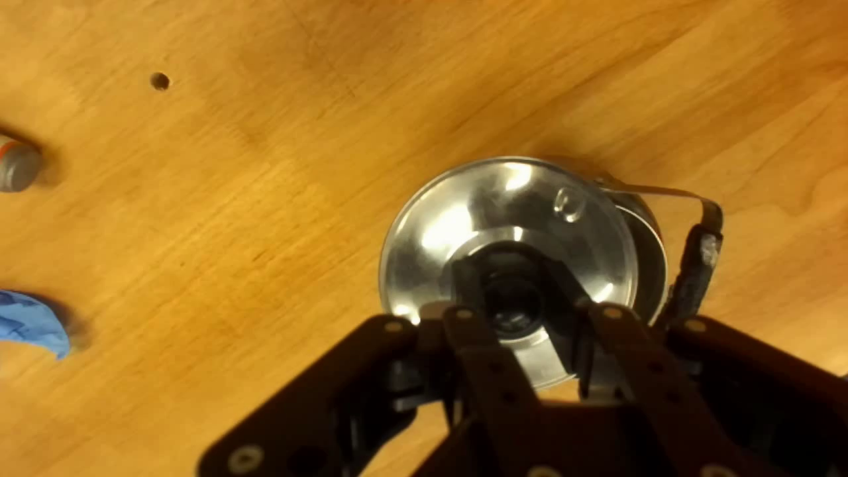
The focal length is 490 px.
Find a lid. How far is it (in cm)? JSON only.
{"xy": [501, 199], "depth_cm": 17.6}
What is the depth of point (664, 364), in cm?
9.8
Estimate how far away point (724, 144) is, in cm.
29.5
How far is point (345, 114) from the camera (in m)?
0.274
